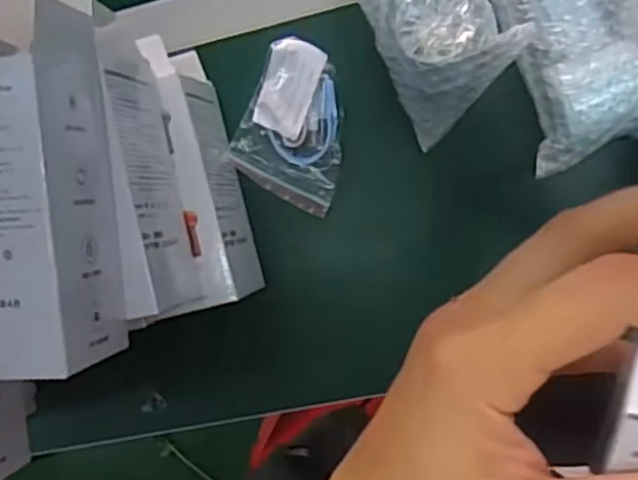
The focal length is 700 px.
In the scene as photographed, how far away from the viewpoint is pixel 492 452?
0.180m

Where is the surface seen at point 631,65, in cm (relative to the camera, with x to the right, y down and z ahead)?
(19.5, -10.9, 43.2)

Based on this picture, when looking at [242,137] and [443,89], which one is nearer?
[443,89]

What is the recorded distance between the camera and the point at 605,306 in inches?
6.86

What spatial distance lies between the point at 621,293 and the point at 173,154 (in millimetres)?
367

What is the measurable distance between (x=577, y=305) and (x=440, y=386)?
1.64 inches

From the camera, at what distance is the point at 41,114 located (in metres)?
0.351

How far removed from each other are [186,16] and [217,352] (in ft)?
0.849

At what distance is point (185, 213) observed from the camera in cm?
48.4

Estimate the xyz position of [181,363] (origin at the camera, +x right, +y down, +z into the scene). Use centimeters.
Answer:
(-11.3, 10.2, 57.7)

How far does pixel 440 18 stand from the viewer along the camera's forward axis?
17.76 inches

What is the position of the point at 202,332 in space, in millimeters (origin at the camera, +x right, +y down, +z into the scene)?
(-95, 76, 571)

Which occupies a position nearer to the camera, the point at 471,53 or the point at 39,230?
the point at 39,230

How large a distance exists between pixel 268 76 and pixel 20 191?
0.227 meters

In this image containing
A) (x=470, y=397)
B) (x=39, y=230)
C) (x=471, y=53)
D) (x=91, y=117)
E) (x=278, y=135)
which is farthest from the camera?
(x=278, y=135)

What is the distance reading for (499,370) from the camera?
0.181 m

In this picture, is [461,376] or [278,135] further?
[278,135]

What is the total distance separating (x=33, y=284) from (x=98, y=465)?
0.853m

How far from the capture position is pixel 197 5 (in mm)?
513

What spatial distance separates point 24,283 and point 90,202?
0.058 metres

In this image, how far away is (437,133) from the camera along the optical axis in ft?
1.663

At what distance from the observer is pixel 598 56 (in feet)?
1.430

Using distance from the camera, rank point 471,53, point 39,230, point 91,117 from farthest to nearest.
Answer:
point 471,53 → point 91,117 → point 39,230
